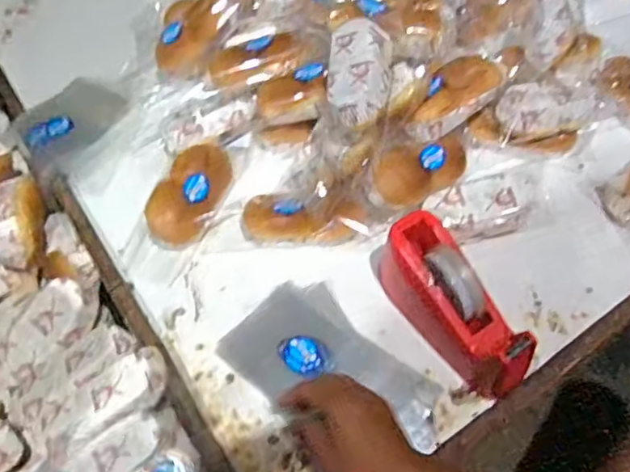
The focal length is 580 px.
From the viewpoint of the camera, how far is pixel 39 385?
2.205 ft

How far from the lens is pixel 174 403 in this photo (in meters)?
0.642

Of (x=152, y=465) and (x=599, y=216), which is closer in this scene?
(x=152, y=465)

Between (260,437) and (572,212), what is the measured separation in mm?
462

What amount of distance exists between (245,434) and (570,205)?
0.480 meters

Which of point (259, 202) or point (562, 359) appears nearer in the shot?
point (562, 359)

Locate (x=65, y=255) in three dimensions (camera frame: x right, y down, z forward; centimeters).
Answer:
(-31.3, 2.5, 76.4)

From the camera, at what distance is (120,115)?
2.863 ft

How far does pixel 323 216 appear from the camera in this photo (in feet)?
2.295

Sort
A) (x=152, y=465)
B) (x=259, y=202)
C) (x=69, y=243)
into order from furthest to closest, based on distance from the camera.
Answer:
(x=69, y=243) > (x=259, y=202) > (x=152, y=465)

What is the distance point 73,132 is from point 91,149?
0.045m

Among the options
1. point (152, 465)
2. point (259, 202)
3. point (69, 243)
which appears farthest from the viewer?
point (69, 243)

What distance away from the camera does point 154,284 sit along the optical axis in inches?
28.49

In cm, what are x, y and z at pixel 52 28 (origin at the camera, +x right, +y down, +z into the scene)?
(-43.1, -34.3, 100.9)

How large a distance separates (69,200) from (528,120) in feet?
1.971

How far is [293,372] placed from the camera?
648 millimetres

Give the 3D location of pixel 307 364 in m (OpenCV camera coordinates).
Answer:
(-0.007, 0.144, 0.650)

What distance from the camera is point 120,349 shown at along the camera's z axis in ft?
2.186

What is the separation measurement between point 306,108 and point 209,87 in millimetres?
146

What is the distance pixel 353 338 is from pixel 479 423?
0.541 feet

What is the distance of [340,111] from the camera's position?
2.006 ft

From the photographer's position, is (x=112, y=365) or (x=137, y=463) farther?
(x=112, y=365)

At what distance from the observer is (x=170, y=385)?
65.3 centimetres
